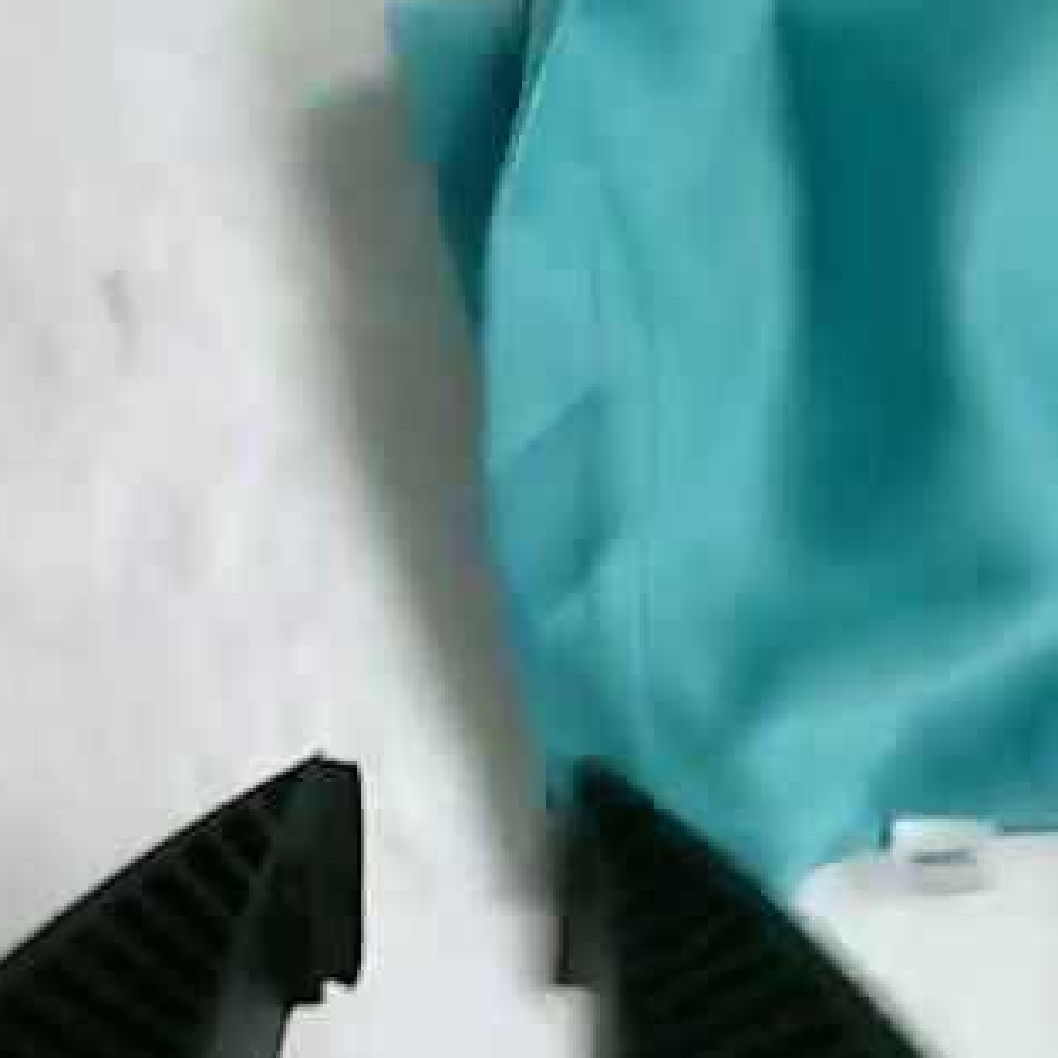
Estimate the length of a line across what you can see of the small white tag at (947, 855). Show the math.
Physical size ≈ 1.4 cm
Edges: (891, 855), (982, 855)
Size in pixels = 982 - 891 = 91 px
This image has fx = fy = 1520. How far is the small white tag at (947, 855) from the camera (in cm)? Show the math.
Depth = focal length · physical size / size in pixels = 1520 · 1.4 / 91 = 23.4 cm
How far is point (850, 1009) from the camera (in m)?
0.099
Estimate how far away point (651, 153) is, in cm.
19.6
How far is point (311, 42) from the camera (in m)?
0.196
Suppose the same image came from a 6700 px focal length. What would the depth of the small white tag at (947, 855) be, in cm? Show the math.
Depth = focal length · physical size / size in pixels = 6700 · 1.4 / 91 = 103.1 cm
